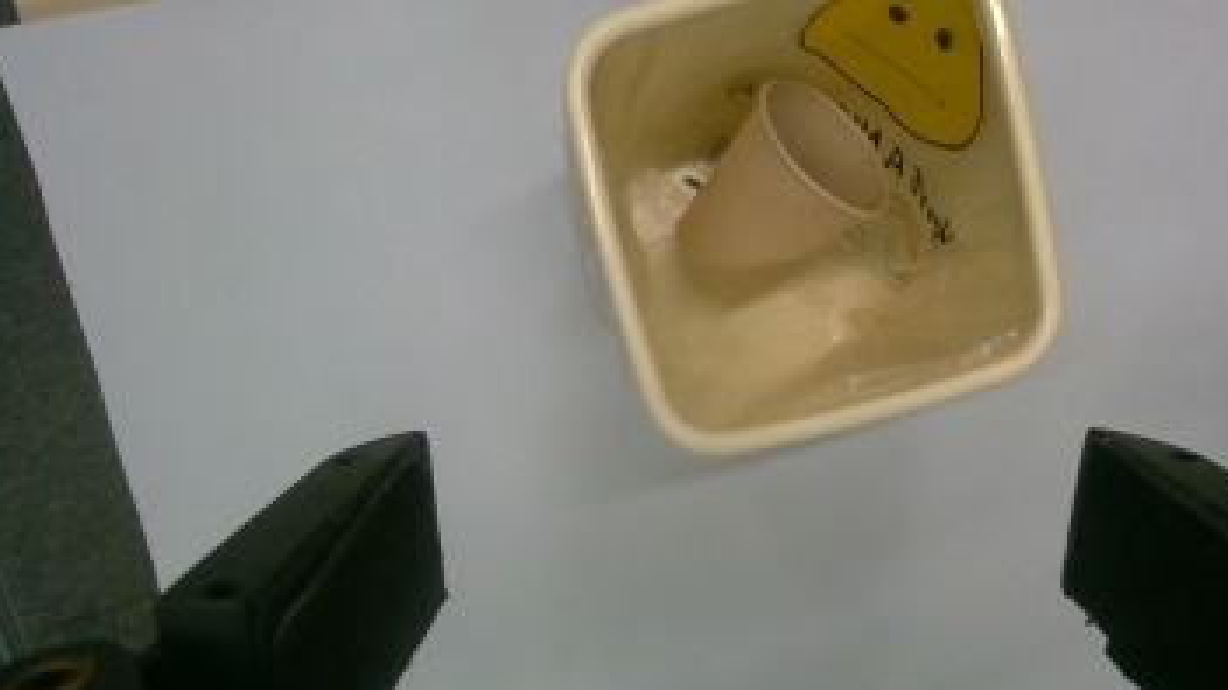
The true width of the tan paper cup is 6.2 centimetres.
